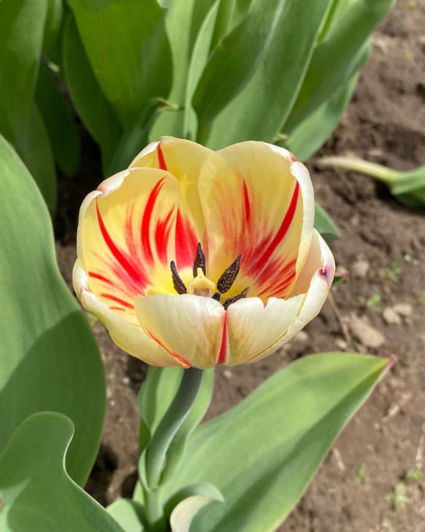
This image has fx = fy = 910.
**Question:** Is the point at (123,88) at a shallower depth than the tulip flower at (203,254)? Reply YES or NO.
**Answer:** NO.

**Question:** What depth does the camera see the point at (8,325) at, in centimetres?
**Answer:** 31.1 cm.

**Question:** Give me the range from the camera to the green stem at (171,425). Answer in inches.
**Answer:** 11.0 in.

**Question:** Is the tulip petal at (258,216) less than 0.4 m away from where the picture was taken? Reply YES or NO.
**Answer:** YES.

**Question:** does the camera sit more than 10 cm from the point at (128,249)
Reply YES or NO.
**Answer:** YES.

